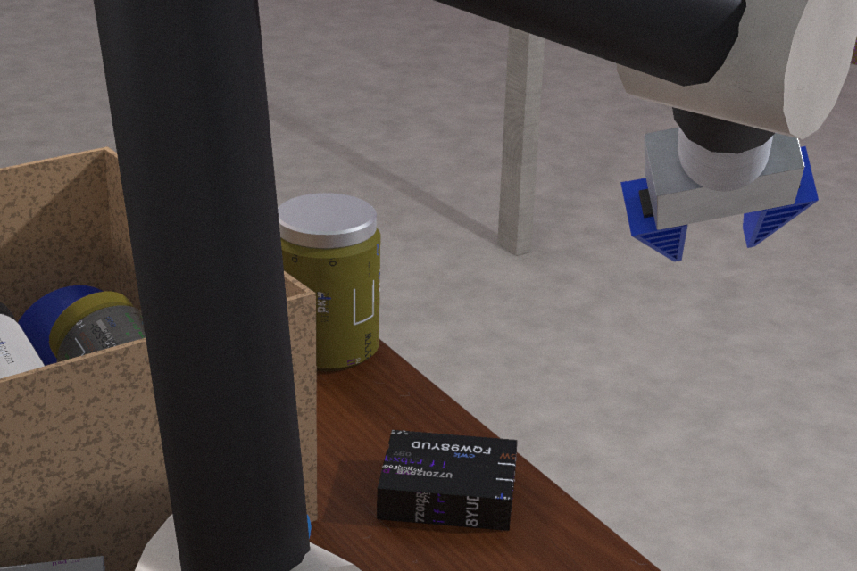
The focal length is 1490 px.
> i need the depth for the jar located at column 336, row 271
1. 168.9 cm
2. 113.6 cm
2
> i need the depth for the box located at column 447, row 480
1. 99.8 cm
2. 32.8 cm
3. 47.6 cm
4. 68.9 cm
1
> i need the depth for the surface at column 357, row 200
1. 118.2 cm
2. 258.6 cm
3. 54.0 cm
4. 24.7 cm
1
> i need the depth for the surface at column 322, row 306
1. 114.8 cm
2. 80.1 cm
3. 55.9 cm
1
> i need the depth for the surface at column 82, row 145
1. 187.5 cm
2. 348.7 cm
2
